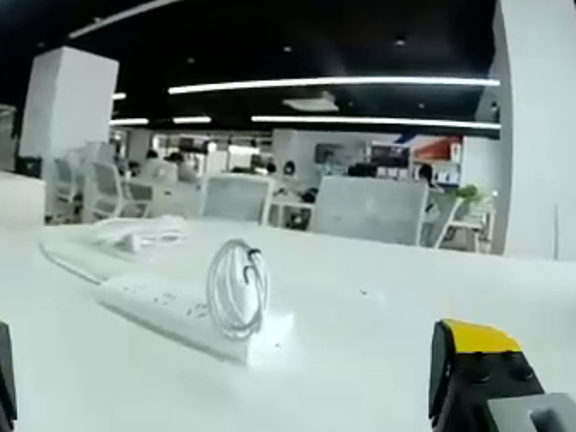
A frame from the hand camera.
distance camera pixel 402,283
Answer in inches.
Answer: 24.5
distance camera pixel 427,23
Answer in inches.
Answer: 122.1
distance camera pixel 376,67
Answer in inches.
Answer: 164.8
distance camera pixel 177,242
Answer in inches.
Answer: 30.1
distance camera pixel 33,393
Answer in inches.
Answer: 7.2
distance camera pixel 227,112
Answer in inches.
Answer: 187.3
